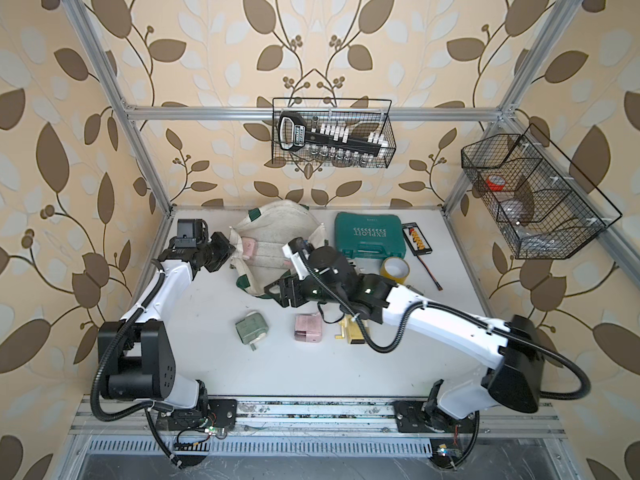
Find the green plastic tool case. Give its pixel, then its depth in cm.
(361, 236), 106.7 cm
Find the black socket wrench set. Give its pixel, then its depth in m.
(319, 141), 0.867 m
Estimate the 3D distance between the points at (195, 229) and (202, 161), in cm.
47.3
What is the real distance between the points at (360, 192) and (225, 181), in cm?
54.4
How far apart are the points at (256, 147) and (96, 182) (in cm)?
49.9
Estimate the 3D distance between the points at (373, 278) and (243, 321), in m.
0.452
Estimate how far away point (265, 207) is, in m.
0.891
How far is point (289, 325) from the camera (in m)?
0.890
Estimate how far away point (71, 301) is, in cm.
74.6
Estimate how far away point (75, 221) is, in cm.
75.2
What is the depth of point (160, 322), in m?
0.447
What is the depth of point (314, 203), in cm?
124.5
